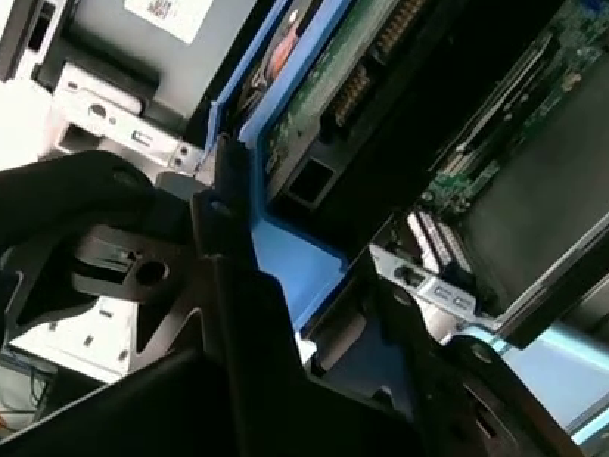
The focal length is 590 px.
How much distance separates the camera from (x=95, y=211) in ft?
0.312

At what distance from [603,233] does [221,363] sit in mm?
332

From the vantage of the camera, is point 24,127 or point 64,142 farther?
point 24,127

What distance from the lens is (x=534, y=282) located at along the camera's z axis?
37.5 cm

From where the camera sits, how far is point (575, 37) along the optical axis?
17.74 inches

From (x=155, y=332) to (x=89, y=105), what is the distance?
22.5 cm

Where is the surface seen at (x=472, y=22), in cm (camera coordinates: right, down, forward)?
(3.0, -3.7, 11.0)

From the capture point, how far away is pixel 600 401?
0.631 m

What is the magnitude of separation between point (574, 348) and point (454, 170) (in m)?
0.233

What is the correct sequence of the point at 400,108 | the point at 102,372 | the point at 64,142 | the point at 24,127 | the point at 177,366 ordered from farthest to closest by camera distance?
the point at 102,372 → the point at 24,127 → the point at 64,142 → the point at 400,108 → the point at 177,366

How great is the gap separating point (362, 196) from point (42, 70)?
0.228 meters

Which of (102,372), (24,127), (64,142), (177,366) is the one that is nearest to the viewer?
(177,366)

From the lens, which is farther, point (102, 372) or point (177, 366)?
point (102, 372)

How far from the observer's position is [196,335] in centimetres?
8.9

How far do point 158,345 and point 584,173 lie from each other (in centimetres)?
37.1

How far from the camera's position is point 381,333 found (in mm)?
113

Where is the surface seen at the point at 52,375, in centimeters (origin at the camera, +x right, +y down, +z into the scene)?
(-62.8, 36.7, 138.7)

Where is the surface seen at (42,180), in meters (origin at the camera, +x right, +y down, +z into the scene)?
(-0.043, -0.008, 0.093)

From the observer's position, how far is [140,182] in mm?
107

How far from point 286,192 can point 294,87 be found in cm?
3.6

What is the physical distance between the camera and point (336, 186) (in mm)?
125

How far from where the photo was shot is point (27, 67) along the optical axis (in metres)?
0.283
